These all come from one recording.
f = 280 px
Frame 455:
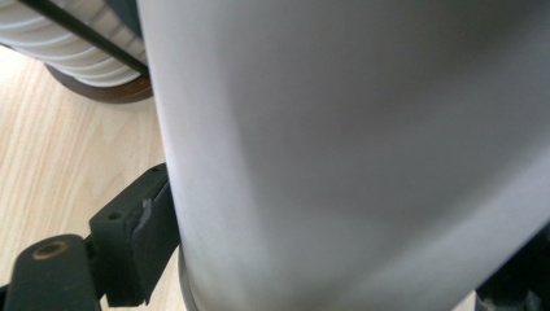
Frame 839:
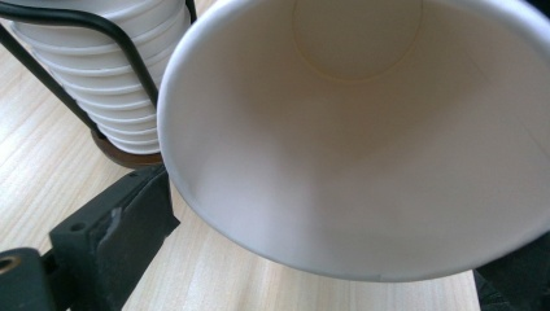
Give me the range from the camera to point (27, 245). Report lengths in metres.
0.187 m
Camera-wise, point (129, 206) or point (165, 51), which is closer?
point (129, 206)
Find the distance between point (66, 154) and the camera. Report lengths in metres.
0.224 m
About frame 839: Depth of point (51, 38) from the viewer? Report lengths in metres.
0.127 m
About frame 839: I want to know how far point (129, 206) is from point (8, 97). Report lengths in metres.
0.281 m
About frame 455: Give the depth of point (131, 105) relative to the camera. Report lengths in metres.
0.193 m
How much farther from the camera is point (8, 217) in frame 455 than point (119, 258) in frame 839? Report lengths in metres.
0.121 m
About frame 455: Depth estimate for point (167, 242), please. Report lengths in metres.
0.080 m
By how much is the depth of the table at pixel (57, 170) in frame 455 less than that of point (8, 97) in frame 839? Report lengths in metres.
0.062 m
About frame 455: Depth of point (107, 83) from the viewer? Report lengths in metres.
0.177 m
